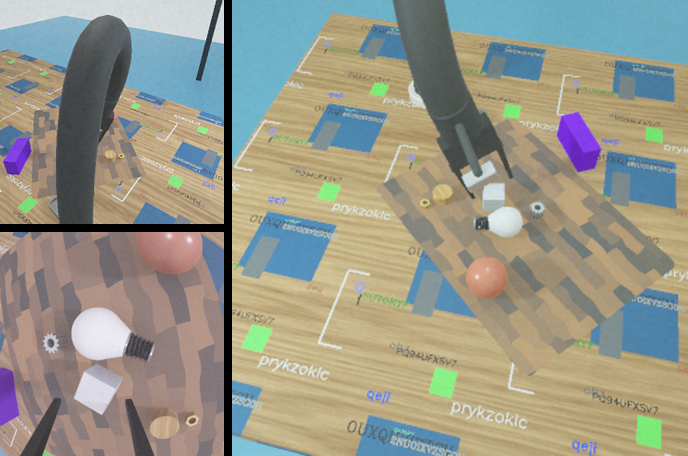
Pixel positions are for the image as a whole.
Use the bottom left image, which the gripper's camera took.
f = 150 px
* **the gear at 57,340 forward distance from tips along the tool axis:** 41 mm
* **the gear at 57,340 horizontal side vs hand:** left
